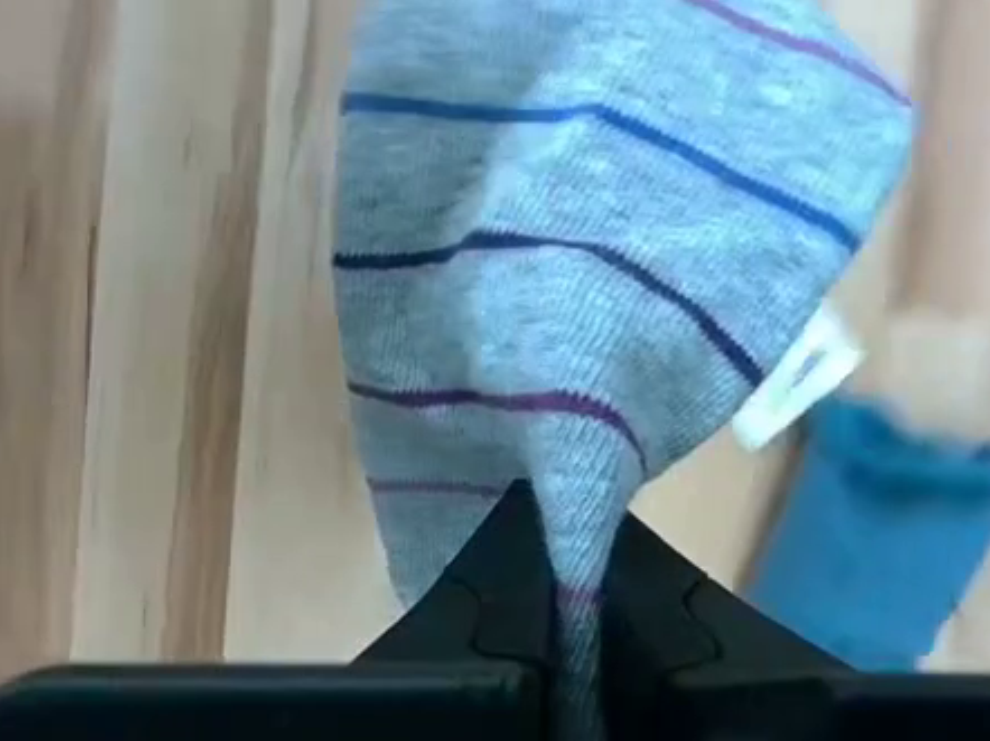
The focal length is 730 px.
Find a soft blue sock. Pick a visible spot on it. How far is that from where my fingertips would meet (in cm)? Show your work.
Where the fingertips would meet: at (554, 532), depth ≈ 11.0 cm
Soft blue sock: at (901, 498), depth ≈ 23.4 cm
Ahead = object depth - fingertip depth = 23.4 - 11.0 = 12.4 cm
Right of the fingertips ≈ 12.4 cm
Down from the fingertips ≈ 1.1 cm
Straight-line distance = sqrt(ahead^2 + right^2 + down^2) = sqrt(12.4^2 + 12.4^2 + 1.1^2) = 17.6 cm
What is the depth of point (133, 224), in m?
0.211
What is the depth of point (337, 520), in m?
0.229
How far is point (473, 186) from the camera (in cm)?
10.3
